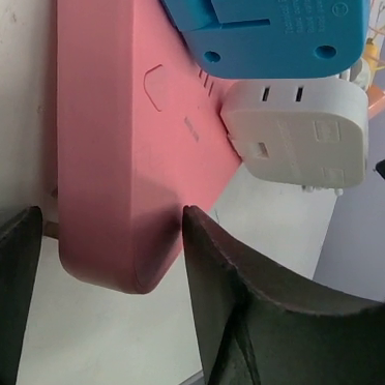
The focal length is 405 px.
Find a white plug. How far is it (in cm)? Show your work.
Position in the image: (300, 129)
Opposite edges: (229, 137), (367, 131)
Apparent size = sqrt((367 - 229)^2 + (137 - 131)^2) = 138 px
Actual size: about 5.7 cm
Depth = focal length * actual size / apparent size = 405 * 5.7 / 138 = 16.7 cm
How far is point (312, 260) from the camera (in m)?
0.60
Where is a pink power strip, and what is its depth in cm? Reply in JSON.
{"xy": [108, 104], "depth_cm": 12.0}
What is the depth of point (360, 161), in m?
0.16
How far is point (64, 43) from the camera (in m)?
0.12
